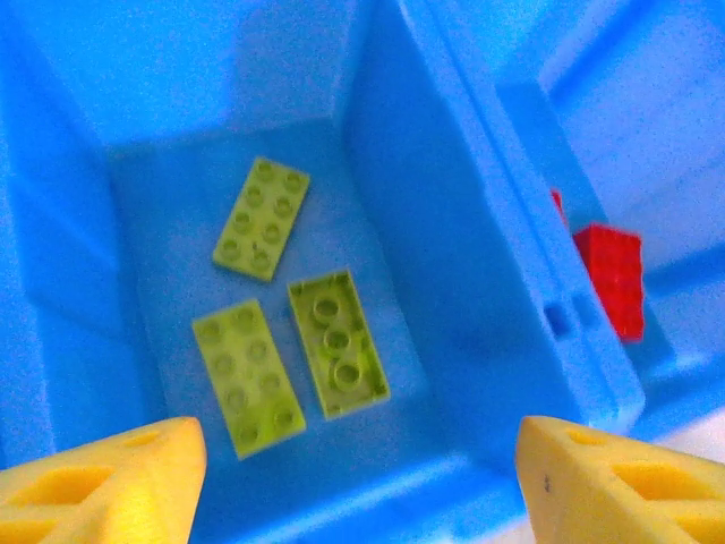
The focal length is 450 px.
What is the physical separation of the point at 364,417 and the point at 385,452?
1.9cm

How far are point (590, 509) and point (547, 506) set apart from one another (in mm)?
16

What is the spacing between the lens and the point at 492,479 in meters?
0.178

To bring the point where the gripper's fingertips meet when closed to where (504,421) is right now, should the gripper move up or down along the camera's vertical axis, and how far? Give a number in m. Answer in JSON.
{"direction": "down", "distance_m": 0.021}

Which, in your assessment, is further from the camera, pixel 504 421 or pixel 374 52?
pixel 374 52

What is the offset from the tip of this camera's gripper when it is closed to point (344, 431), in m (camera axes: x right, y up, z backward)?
(-0.006, -0.041, -0.123)

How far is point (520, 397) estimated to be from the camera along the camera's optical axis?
0.154 m

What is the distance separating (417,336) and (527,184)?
10.5cm

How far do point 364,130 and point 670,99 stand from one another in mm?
161

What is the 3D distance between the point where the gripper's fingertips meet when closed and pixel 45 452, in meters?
0.076

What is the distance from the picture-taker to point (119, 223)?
221mm

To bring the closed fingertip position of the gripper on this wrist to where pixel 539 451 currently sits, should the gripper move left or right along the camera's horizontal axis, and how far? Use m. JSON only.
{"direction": "right", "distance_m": 0.033}

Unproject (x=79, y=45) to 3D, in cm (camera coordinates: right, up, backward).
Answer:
(-11.0, 9.0, -17.5)

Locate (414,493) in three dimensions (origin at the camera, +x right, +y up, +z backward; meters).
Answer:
(0.026, -0.098, -0.198)

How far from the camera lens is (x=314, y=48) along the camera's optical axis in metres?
0.213

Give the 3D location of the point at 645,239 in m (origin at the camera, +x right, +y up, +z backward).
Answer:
(0.173, 0.020, -0.264)

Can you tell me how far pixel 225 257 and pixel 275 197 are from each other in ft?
0.139

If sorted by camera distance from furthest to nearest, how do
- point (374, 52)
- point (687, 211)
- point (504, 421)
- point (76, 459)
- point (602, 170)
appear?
point (602, 170) > point (687, 211) > point (374, 52) > point (504, 421) > point (76, 459)

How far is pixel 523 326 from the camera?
0.142 m

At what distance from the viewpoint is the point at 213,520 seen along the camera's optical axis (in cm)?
19.5

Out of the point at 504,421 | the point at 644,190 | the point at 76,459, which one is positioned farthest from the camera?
the point at 644,190

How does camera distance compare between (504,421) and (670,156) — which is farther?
(670,156)

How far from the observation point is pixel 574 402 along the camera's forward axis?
12.7 cm

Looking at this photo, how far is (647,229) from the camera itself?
0.856ft

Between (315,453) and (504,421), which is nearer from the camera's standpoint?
(504,421)

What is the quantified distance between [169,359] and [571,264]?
0.179m

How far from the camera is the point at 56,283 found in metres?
0.133
